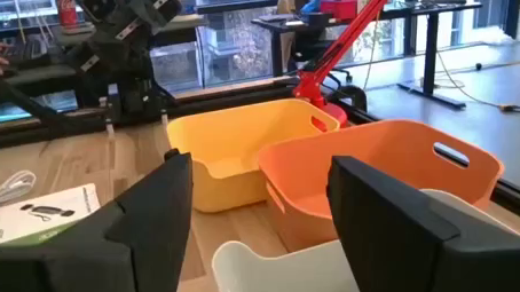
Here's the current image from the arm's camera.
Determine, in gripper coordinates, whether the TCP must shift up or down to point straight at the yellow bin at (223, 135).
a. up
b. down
b
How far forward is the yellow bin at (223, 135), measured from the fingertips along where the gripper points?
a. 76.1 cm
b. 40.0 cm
b
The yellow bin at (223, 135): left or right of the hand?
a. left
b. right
a
